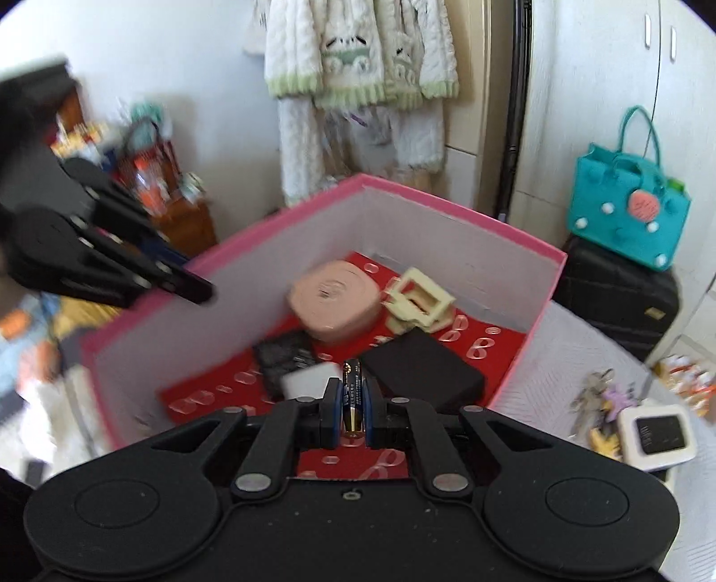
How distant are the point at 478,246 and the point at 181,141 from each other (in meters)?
1.262

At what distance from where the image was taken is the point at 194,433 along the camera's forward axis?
78 millimetres

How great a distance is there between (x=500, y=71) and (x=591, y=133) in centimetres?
40.4

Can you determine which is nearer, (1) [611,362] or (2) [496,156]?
(1) [611,362]

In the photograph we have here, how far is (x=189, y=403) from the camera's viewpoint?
231 millimetres

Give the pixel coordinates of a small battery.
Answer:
(351,394)

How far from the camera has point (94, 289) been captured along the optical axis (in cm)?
13.2

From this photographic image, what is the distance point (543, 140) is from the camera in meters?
0.716

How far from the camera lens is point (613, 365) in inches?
10.23

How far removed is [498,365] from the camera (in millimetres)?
248

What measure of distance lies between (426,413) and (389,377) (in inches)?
5.82

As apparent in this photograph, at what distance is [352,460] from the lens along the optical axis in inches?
8.05

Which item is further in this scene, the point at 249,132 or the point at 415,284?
the point at 249,132

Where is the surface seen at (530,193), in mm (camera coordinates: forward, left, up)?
(840, -530, 349)

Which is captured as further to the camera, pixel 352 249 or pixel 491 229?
pixel 352 249

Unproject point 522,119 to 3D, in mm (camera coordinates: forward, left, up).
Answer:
(729, -479, 537)

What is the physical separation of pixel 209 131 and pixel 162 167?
35.7cm

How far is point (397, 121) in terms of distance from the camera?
3.229 ft
